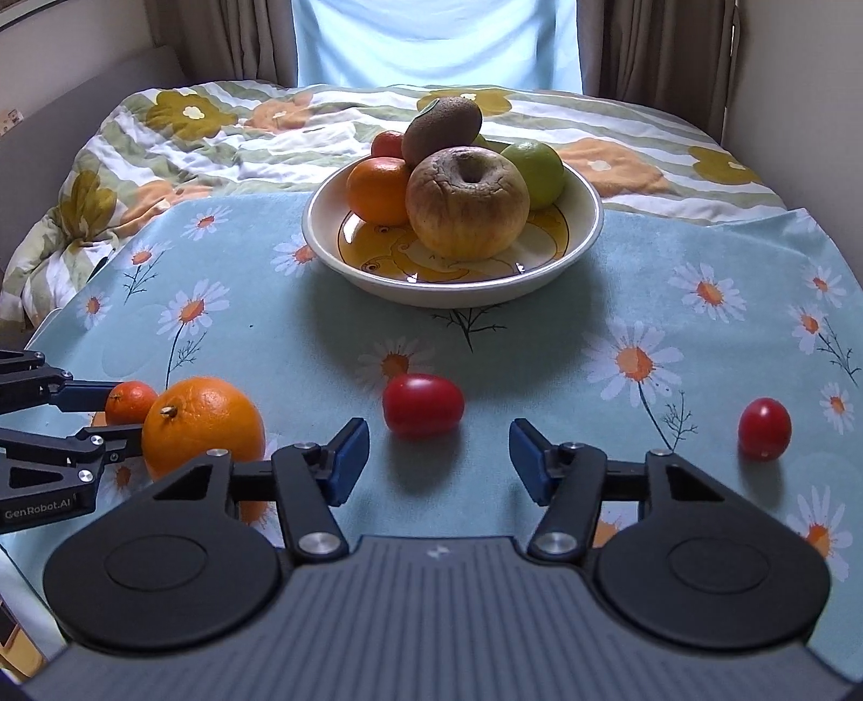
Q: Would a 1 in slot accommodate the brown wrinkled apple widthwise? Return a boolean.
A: False
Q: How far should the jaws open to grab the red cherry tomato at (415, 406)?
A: About 1.4 in
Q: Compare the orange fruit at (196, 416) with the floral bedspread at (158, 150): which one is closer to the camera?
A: The orange fruit
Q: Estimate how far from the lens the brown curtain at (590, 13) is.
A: About 36.9 in
